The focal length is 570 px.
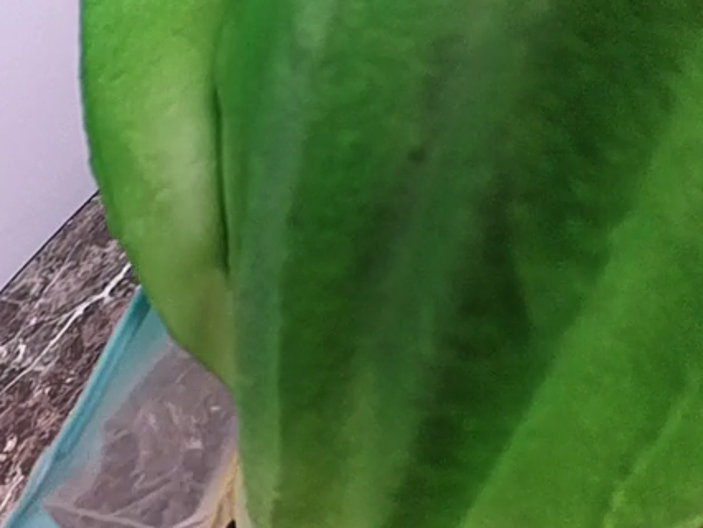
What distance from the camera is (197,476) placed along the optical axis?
34.1 cm

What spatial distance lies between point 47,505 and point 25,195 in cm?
39.5

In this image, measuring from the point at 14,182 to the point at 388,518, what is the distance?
651 millimetres

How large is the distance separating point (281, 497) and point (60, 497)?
0.36 m

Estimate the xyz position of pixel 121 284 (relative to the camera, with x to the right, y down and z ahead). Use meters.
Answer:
(-0.217, 0.021, 0.505)

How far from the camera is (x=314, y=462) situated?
0.07 m

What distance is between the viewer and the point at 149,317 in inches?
18.26

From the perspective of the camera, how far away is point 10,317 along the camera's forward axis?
49.6 cm

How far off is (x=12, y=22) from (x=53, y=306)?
1.094ft

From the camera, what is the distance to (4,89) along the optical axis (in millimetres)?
535

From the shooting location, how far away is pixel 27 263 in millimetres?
596

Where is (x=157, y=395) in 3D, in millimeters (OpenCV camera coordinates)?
(-144, 99, 398)

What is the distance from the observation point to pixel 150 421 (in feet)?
1.25

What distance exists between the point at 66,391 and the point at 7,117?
1.122ft

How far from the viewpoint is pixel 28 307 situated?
0.50m

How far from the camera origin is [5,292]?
1.733 feet

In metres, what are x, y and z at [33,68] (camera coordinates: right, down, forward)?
(-0.376, -0.229, 0.569)
